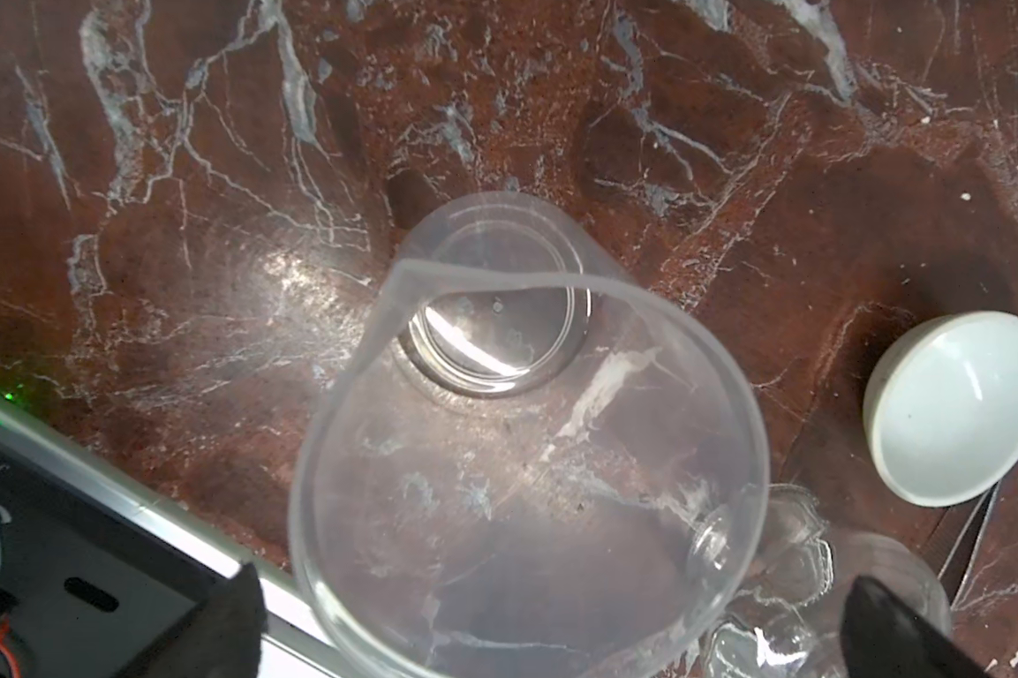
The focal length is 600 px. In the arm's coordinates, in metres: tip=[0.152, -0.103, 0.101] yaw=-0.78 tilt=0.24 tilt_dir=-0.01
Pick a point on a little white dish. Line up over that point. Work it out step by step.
Little white dish: at (960, 387)
Going straight down, the gripper lands at: (487, 351)
Error right in the image ≈ 0.158 m
Error up in the image ≈ -0.019 m
Image right, in the arm's axes = (cos(yaw), sin(yaw)) = (cos(-0.78), sin(-0.78)) = (0.711, -0.703)
Image up, in the arm's axes = (-sin(yaw), cos(yaw)) = (0.703, 0.711)
Move = error right × image right + error up × image up = 0.158 × (0.711, -0.703) + (-0.019) × (0.703, 0.711) = (0.099, -0.125) m
Target = tip + move = (0.152, -0.103) + (0.099, -0.125) = (0.251, -0.228) m
Length of the move = √(0.099² + (-0.125)²) = 0.159 m
Lined up already (within 0.02 m)? 0.159 ≥ 0.02, so no
